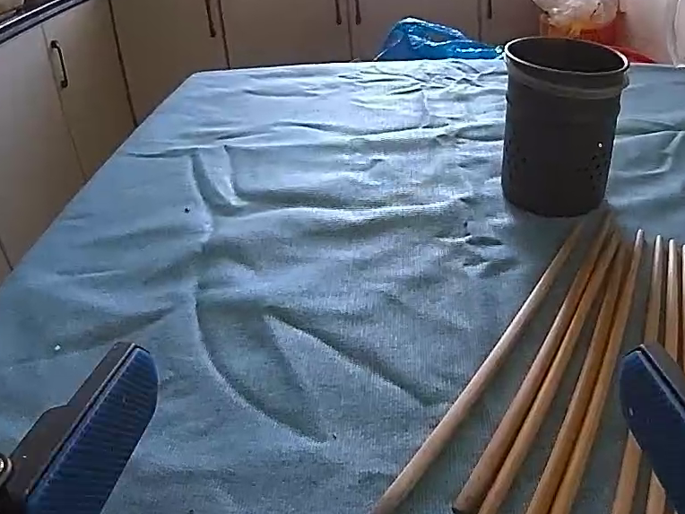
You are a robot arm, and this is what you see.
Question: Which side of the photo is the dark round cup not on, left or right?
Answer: left

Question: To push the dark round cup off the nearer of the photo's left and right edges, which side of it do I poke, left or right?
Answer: left

